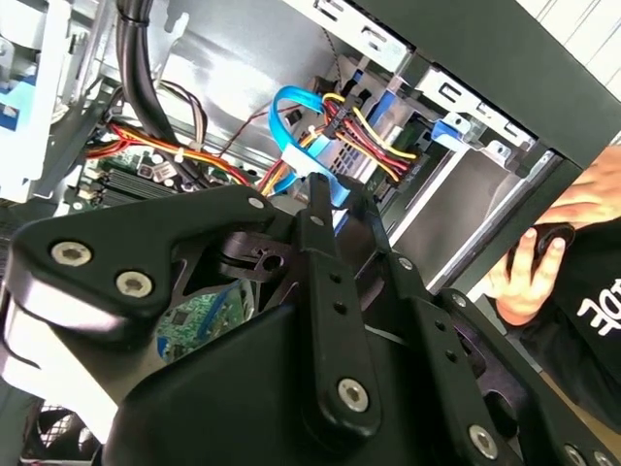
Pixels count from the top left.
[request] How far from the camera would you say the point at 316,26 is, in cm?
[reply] 30.8 centimetres
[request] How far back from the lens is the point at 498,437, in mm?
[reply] 70 millimetres
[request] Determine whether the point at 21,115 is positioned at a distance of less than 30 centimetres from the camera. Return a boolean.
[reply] true
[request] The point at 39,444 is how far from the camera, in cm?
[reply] 30.7 centimetres
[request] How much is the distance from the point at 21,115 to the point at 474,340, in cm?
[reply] 17.5 centimetres
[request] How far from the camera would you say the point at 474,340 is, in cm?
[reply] 11.2 centimetres
